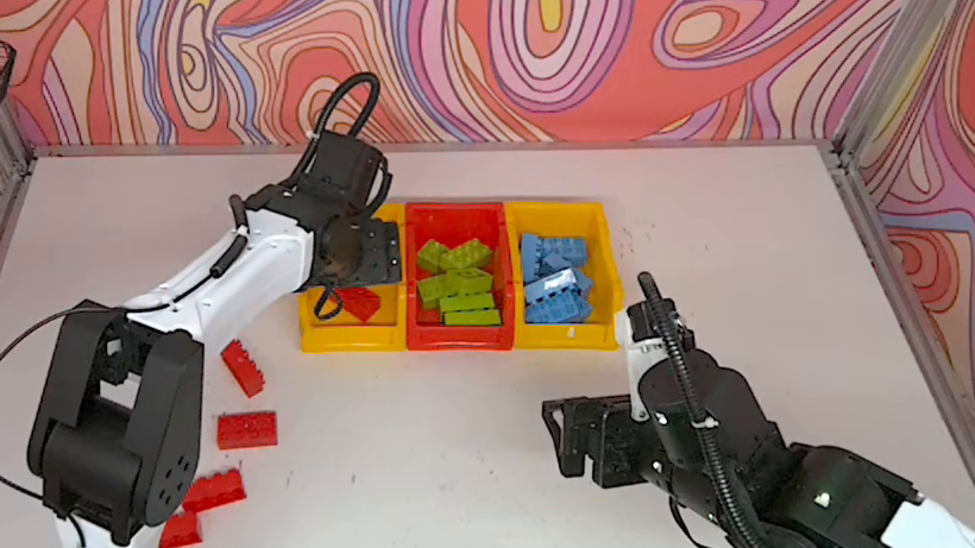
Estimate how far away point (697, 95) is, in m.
1.232
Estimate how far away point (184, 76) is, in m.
1.199
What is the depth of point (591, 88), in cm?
122.8
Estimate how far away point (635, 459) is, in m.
0.680
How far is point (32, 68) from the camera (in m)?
1.176
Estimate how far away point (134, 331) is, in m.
0.564
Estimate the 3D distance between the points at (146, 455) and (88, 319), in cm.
9.4
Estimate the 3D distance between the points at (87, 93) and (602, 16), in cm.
70.5
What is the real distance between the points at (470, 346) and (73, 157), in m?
0.666
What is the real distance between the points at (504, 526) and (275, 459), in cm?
25.4
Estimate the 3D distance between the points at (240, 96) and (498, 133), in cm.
37.6
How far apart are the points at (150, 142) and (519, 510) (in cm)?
74.9
